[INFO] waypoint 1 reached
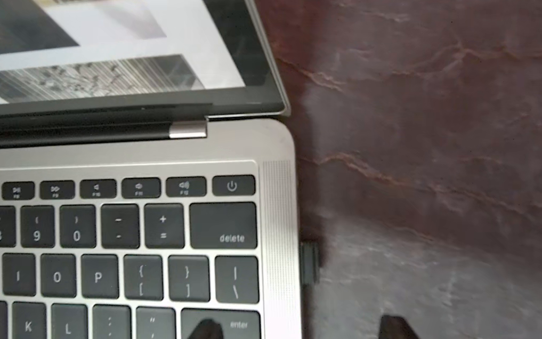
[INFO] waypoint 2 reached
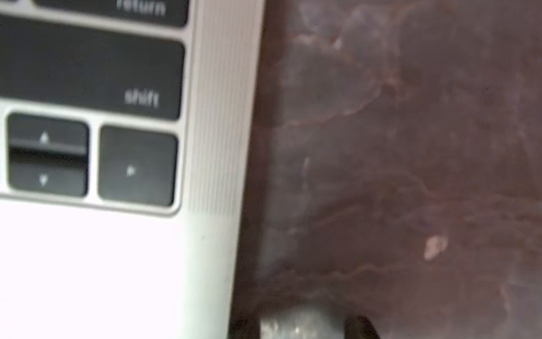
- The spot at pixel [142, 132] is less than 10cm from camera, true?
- yes
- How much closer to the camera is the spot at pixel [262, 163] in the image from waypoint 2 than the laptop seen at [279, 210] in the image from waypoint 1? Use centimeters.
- 4cm
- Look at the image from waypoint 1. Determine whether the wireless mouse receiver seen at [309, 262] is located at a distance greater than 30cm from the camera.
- no
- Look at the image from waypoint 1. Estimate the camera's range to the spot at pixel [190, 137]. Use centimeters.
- 14cm
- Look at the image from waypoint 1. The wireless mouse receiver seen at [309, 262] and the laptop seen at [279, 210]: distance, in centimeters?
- 2cm
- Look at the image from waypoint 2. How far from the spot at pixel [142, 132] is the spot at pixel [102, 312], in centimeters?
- 4cm
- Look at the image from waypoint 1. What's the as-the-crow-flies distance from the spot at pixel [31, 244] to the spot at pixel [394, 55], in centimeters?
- 16cm
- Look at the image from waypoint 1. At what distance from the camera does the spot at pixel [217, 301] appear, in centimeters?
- 14cm
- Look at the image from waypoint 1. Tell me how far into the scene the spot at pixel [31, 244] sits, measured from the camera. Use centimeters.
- 16cm
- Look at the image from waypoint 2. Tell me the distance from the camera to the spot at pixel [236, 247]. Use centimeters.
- 9cm
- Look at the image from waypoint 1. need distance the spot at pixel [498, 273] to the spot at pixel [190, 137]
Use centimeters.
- 12cm
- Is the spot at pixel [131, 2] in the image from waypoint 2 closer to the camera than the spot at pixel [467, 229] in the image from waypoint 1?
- yes
